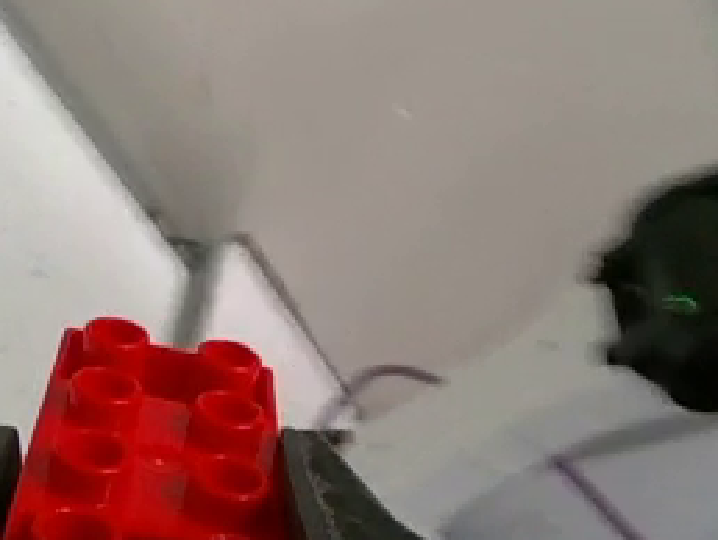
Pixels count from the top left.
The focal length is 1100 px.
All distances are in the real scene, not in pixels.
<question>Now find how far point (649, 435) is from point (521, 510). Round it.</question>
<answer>About 0.20m</answer>
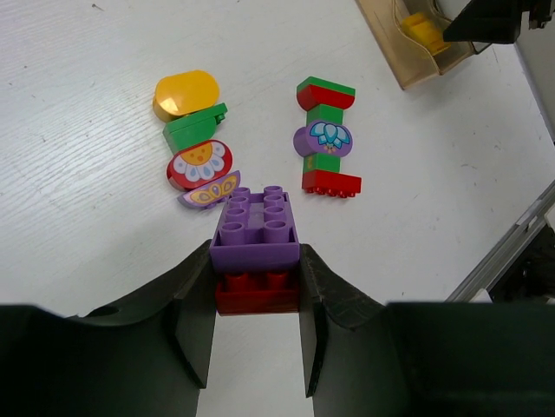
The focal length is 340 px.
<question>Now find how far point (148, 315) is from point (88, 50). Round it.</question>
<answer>About 0.35m</answer>
